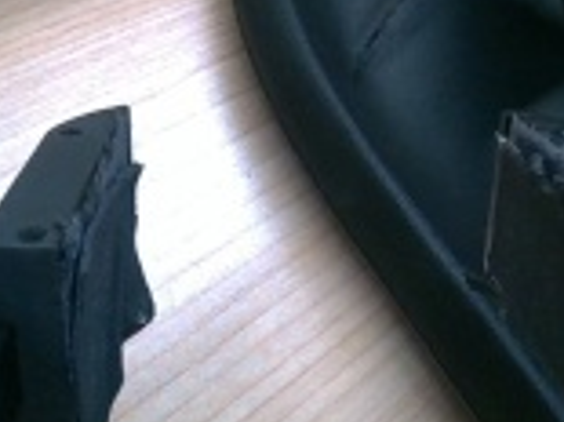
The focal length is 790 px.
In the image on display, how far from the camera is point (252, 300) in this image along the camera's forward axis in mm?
168

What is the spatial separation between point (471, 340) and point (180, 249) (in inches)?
2.40

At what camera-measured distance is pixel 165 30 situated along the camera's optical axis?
185mm

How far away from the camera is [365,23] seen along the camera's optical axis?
18.4cm

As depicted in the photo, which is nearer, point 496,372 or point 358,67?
point 496,372

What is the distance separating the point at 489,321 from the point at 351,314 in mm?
32

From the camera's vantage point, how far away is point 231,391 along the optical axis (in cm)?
16.0

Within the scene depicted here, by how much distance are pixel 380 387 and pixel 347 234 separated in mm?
34

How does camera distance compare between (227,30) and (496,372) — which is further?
(227,30)

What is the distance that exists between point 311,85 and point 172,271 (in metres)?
0.05

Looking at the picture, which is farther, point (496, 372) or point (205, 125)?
point (205, 125)

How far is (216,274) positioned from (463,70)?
3.02 inches

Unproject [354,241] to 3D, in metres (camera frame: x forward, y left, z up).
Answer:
(0.167, -0.015, -0.006)

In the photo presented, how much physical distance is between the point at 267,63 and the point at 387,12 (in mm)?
35

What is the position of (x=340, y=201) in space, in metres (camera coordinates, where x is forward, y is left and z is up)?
(0.167, -0.012, 0.002)

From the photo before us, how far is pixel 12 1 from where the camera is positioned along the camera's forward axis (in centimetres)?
17.5

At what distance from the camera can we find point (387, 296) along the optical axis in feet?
0.58

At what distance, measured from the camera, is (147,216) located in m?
0.17

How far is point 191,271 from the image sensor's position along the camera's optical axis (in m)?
0.17

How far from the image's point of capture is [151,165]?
171 mm

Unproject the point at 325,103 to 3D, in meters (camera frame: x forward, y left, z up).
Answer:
(0.166, -0.009, 0.023)
